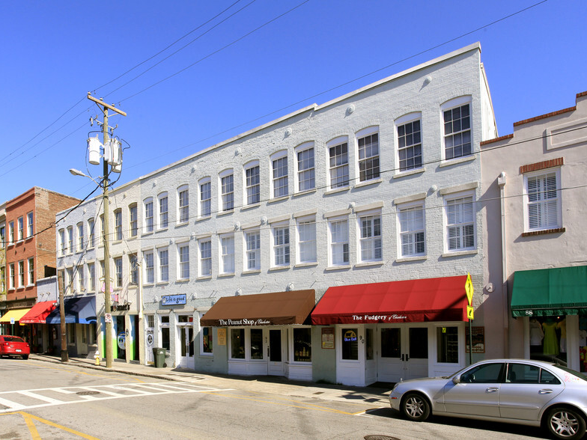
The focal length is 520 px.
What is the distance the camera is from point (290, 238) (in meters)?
20.6

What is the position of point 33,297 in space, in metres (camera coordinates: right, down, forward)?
(-19.73, 5.88, 39.12)

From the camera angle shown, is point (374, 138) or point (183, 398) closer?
point (183, 398)

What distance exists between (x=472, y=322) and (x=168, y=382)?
11523 millimetres

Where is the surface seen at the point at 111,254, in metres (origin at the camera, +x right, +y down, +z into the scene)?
(-10.69, 2.00, 30.43)

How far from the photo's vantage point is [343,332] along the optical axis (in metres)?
18.5

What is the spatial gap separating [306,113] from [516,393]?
44.7 ft

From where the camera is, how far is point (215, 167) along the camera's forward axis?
24356 mm

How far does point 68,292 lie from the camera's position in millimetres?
35219

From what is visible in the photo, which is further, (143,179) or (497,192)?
(143,179)

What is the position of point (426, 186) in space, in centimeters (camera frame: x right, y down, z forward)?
(427, -107, 1677)

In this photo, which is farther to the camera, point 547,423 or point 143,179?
point 143,179

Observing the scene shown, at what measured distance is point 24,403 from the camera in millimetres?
13237

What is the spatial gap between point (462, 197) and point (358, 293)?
4633 mm

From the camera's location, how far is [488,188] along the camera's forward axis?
606 inches

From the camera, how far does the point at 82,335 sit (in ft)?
113

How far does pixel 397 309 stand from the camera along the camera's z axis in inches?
620

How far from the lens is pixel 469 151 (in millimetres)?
16049

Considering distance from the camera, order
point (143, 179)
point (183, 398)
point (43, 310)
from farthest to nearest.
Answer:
point (43, 310), point (143, 179), point (183, 398)

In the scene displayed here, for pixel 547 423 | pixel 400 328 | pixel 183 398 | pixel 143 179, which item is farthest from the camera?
pixel 143 179

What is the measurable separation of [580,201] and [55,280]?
109ft

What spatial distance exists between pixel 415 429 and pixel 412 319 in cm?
514

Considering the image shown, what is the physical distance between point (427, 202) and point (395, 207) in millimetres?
1184
